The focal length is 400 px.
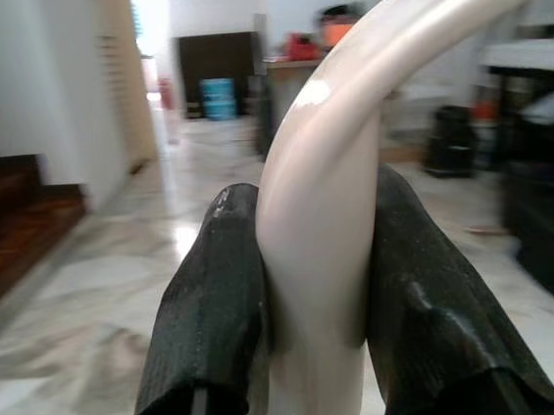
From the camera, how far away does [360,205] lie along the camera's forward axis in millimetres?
63

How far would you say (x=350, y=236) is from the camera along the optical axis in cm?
6.4

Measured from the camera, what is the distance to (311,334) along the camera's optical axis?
0.07m

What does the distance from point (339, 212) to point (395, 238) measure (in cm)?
1.1

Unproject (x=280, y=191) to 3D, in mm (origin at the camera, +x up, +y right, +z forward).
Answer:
(3, 1, 60)

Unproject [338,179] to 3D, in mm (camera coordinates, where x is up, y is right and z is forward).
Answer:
(4, 9, 60)

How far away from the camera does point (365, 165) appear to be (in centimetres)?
6.2

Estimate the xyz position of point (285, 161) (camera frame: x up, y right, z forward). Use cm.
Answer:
(0.7, 0.1, 5.9)

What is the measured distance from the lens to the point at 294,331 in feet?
0.23

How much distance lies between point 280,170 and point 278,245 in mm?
12

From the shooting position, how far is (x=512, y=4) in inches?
2.90

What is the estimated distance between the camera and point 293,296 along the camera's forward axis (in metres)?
0.07

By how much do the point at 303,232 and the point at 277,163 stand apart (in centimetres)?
1.1

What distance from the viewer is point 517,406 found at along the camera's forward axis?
2.60 inches

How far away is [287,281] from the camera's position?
0.07 m
